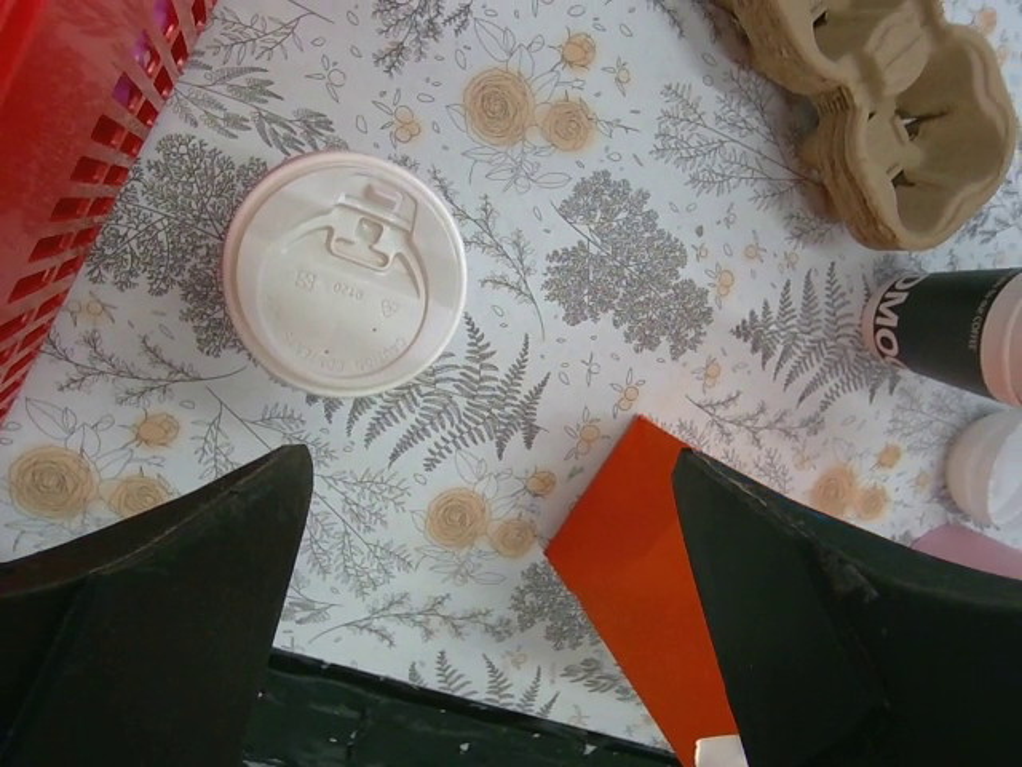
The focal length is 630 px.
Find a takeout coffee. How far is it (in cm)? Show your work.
Position in the image: (344, 272)
Opposite edges: (222, 274), (465, 274)
Span in pixels = 465 − 222 = 243 px
Real span ≈ 8.5 cm
Depth = focal length × real span ÷ span in pixels = 630 × 8.5 ÷ 243 = 22.0 cm
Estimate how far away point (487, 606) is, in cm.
40.5
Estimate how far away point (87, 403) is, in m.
0.312
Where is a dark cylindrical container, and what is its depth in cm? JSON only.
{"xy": [946, 325], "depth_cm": 37.2}
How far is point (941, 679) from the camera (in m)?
0.060
